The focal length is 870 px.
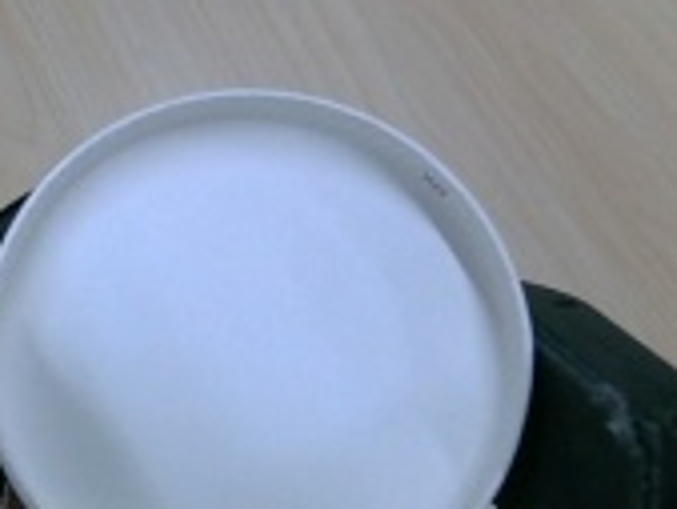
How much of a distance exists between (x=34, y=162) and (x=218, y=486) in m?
0.230

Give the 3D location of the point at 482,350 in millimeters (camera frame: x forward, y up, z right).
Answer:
(89, -9, 13)

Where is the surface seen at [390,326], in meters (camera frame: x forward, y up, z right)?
(0.088, -0.007, 0.005)

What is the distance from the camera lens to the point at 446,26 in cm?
32.5

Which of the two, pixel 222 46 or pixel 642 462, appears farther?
pixel 222 46

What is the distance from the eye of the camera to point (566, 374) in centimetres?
8.8

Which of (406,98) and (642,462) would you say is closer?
(642,462)

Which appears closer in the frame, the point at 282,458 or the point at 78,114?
the point at 282,458

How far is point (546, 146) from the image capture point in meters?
0.309

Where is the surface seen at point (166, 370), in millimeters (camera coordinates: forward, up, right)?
(82, -11, -17)

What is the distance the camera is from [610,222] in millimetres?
300

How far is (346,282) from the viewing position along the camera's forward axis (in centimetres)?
8.9

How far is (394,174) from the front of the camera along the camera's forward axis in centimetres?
9.4

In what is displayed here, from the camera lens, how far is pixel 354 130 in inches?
3.69

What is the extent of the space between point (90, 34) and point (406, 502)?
0.266 m

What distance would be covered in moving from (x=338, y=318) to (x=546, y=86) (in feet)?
0.819

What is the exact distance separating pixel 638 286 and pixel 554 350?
21.3 centimetres

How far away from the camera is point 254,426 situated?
0.267 feet

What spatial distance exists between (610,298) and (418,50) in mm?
106

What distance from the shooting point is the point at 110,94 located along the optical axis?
297 mm

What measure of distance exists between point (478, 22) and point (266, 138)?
9.87 inches
